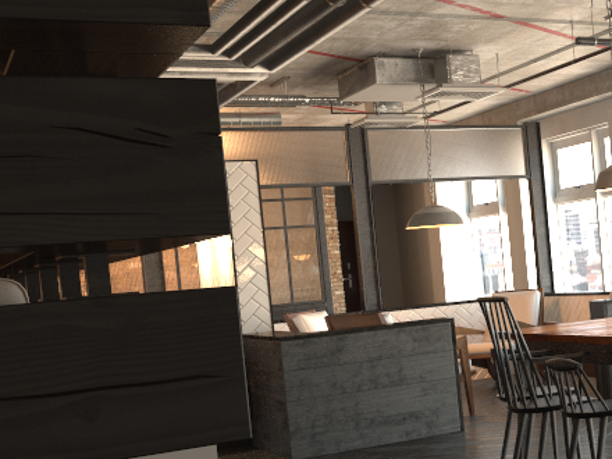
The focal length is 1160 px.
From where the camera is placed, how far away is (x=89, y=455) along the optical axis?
2335mm

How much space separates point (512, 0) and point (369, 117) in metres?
3.93

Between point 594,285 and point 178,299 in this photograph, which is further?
point 594,285

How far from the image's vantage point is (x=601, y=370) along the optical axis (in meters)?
9.06

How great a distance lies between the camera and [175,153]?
7.87 feet

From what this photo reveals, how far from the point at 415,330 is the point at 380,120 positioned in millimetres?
4312

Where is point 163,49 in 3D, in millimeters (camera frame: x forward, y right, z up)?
(2655, -258, 358)

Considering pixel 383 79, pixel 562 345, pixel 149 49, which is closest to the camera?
pixel 149 49

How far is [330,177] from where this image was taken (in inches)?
508

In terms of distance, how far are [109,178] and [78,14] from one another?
0.95 ft

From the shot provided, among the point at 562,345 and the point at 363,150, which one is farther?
the point at 363,150

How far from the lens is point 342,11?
24.2 ft

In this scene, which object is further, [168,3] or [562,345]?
[562,345]

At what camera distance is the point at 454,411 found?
8.62 meters

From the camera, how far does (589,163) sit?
534 inches

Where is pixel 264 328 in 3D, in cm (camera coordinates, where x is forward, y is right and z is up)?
(954, -28, -75)

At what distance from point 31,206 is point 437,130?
1105 centimetres

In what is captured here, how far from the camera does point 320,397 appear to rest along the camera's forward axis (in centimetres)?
841

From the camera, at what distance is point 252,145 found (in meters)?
12.7

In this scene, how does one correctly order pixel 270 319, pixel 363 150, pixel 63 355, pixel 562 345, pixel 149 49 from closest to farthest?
pixel 63 355 < pixel 149 49 < pixel 562 345 < pixel 270 319 < pixel 363 150

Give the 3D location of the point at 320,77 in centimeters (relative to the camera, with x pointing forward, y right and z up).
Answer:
(1208, 15, 146)

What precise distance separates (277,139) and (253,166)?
10.6 ft

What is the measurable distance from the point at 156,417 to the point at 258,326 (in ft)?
23.6
